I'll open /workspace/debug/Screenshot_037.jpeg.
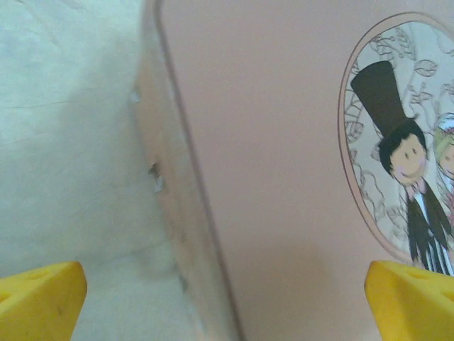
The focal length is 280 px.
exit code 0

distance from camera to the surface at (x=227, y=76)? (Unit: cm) 9.0
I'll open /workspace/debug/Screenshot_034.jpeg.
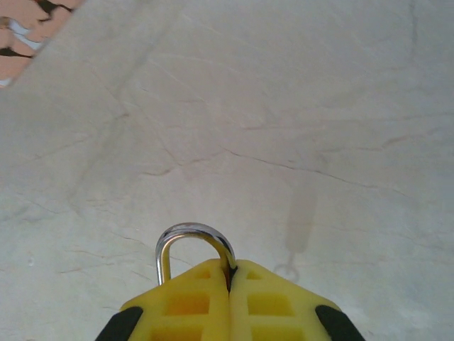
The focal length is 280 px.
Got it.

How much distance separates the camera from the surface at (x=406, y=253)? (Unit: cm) 14.8
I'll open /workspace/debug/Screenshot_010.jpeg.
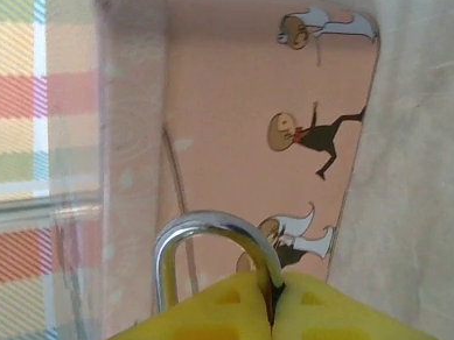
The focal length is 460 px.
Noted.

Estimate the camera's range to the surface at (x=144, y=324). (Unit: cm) 7.5
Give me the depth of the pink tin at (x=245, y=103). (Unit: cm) 12.9
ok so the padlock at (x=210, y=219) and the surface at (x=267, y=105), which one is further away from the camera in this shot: surface at (x=267, y=105)
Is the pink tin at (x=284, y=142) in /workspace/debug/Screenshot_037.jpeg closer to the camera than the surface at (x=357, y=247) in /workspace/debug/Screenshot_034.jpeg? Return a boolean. true
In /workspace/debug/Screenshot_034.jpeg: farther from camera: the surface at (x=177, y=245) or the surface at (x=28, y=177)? surface at (x=28, y=177)
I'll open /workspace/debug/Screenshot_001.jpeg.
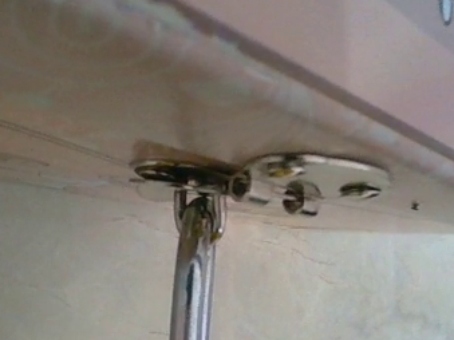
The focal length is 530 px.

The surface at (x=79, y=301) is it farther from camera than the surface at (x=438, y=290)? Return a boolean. false
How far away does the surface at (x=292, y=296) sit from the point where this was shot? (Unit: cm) 18.5
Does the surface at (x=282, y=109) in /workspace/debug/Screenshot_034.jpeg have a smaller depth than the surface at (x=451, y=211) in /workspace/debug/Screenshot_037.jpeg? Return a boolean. false
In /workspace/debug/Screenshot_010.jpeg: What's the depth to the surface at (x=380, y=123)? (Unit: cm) 14.5
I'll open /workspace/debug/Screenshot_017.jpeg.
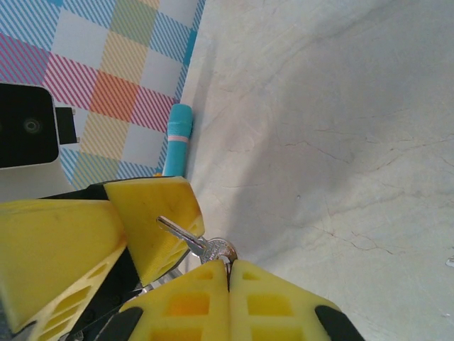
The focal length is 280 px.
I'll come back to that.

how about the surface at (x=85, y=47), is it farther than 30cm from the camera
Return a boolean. true
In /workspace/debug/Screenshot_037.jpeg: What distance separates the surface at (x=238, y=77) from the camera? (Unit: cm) 9.2
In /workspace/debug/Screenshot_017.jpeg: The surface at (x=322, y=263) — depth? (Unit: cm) 25.6
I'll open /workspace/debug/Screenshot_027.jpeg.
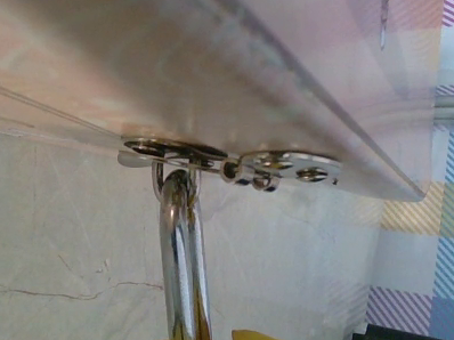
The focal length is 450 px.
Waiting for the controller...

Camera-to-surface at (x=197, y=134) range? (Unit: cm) 7.5
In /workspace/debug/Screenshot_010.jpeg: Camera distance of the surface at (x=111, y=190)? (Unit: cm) 12.3
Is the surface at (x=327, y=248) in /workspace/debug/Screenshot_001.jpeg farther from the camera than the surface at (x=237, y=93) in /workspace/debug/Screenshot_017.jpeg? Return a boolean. false
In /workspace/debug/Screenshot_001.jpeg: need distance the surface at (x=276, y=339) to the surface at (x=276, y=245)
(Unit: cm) 3.2
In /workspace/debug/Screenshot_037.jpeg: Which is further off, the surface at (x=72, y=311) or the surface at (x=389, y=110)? surface at (x=389, y=110)
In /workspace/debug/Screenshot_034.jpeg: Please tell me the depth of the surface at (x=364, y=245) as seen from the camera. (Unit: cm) 15.4
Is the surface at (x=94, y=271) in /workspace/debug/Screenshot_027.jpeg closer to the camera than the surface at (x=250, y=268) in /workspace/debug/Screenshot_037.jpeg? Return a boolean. false
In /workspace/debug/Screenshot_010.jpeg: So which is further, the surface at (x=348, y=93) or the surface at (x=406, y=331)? surface at (x=348, y=93)
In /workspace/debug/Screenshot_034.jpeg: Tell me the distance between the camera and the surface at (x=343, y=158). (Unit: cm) 15.7
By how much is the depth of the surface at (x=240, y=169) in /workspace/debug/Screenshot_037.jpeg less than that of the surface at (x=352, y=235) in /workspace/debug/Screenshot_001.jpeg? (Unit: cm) 12.7
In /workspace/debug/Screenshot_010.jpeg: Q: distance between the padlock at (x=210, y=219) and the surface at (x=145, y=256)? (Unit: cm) 5.6
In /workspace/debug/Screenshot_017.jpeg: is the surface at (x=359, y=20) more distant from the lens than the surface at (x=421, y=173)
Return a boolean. true
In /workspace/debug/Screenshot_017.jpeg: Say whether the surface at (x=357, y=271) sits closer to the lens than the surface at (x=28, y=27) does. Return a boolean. true
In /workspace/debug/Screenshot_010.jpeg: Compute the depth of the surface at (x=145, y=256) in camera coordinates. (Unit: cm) 13.5
